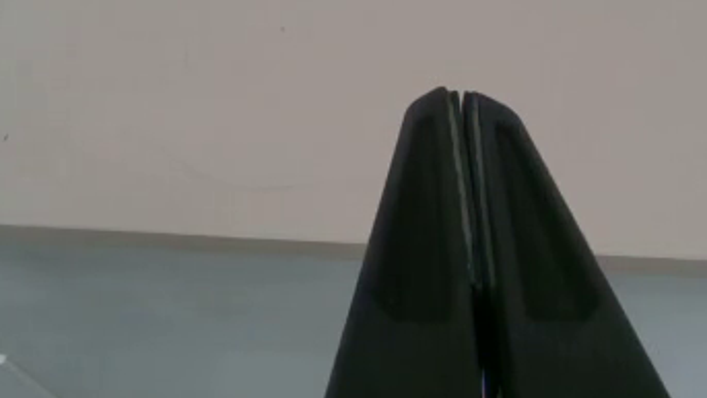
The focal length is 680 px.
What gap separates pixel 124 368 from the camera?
0.564 meters

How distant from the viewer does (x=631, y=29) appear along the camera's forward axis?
0.402 m

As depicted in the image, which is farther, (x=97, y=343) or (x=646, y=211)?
(x=97, y=343)

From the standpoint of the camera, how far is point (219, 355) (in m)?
0.520

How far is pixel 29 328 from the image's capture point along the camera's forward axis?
1.665 ft

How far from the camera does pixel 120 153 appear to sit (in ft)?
1.247

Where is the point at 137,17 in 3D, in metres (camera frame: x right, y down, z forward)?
(-0.142, -0.120, 0.448)

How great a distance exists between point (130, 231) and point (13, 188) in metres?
0.075

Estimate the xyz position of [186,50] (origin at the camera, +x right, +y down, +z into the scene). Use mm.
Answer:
(-104, -93, 425)

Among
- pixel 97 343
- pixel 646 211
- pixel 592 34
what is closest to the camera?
pixel 646 211

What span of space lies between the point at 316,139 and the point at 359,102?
3.6 cm

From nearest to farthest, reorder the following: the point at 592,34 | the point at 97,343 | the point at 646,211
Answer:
the point at 646,211 → the point at 592,34 → the point at 97,343

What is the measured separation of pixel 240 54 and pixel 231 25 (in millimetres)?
29

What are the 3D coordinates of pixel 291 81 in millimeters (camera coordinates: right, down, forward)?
(-36, -70, 402)

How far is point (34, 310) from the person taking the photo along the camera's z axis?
472mm

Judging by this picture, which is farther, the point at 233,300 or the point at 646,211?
the point at 233,300

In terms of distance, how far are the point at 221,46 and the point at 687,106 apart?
0.281 m

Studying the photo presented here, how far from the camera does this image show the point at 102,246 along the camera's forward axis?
36.4cm

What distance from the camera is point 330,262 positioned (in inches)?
14.83

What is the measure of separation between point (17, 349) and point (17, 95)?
0.230 meters

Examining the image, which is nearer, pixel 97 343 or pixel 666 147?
pixel 666 147

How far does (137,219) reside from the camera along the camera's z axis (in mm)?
354

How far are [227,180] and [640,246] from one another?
211mm
